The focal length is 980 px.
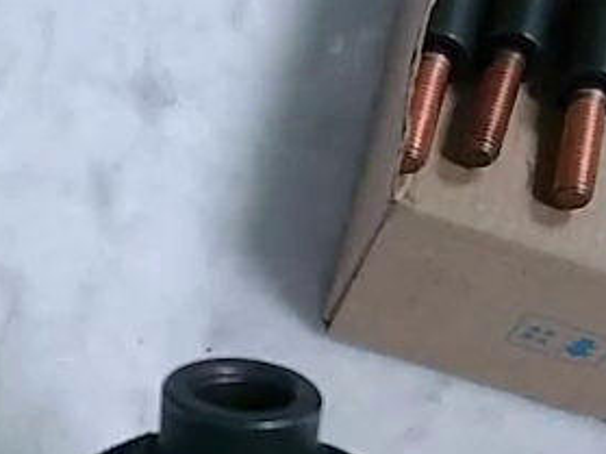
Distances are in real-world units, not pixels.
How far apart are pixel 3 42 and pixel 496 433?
14.6cm

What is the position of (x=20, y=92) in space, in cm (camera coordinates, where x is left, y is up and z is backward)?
(6.6, 3.1, -23.1)

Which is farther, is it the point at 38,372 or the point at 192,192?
the point at 192,192

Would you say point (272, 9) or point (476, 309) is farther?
point (272, 9)

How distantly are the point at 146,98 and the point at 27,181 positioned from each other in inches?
1.43

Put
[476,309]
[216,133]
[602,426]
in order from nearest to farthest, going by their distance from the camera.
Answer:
1. [476,309]
2. [602,426]
3. [216,133]

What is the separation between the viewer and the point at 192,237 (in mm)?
218

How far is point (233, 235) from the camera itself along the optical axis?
8.66 inches

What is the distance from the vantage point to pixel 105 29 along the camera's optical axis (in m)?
0.246

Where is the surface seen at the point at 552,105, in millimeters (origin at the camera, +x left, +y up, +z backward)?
(-61, 30, -247)

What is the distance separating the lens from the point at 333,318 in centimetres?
20.5

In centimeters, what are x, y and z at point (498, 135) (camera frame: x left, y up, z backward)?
(-4.5, 2.1, -23.1)

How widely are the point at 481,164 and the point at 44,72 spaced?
10.5 cm

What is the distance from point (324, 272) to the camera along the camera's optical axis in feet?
0.720

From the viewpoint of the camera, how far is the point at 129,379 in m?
0.197

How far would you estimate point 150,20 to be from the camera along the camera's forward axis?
250mm

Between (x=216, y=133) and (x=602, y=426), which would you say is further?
(x=216, y=133)

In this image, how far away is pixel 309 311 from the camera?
0.213 meters

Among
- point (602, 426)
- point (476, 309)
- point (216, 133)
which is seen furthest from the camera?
point (216, 133)

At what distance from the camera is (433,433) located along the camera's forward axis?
0.202 metres

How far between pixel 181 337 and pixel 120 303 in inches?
0.59

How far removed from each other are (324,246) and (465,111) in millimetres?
50

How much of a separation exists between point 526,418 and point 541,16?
0.097 m
